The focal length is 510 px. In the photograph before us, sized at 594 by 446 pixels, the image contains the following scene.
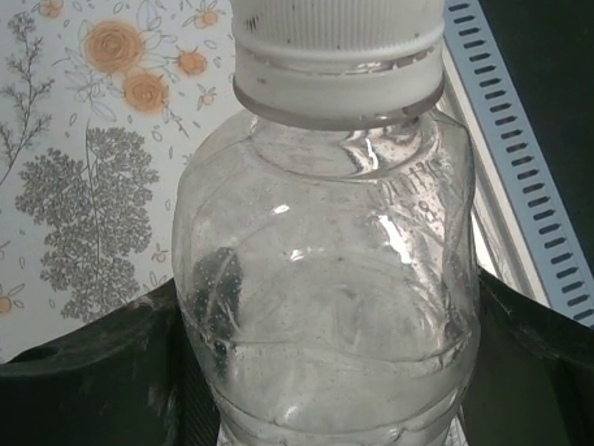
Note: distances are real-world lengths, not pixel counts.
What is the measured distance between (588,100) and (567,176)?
6.8 cm

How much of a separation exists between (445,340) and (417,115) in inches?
1.62

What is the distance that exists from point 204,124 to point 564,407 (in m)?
0.323

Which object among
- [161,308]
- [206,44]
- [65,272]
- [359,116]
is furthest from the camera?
[206,44]

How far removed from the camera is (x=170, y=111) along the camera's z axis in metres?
0.360

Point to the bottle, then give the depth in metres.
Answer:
(328,312), 0.080 metres

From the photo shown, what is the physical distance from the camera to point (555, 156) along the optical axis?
37.6 centimetres

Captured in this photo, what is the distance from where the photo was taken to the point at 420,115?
73mm

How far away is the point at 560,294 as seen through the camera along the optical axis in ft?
1.181

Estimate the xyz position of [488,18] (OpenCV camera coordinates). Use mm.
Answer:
(154, -164, 390)

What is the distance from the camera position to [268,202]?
0.263ft

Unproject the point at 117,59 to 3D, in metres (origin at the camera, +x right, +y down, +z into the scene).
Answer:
(-0.126, -0.116, 0.363)

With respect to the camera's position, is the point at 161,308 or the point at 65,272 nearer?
the point at 161,308

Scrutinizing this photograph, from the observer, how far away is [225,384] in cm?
9.0

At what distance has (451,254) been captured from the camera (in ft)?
0.288

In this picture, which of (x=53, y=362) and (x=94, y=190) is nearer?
(x=53, y=362)

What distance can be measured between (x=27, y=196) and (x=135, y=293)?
0.096 m

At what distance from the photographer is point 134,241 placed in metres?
0.346
